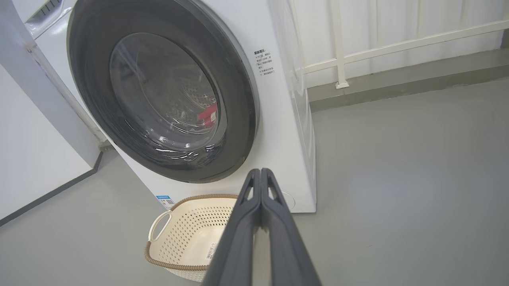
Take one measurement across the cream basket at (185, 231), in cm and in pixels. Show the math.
Actual span ≈ 22.3 cm
Edge pixels: (169, 271), (201, 195)
Span in pixels = √((201 − 169)² + (271 − 195)²) = 82 px
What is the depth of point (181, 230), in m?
0.611
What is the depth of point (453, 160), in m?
0.568
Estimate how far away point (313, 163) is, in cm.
64.2
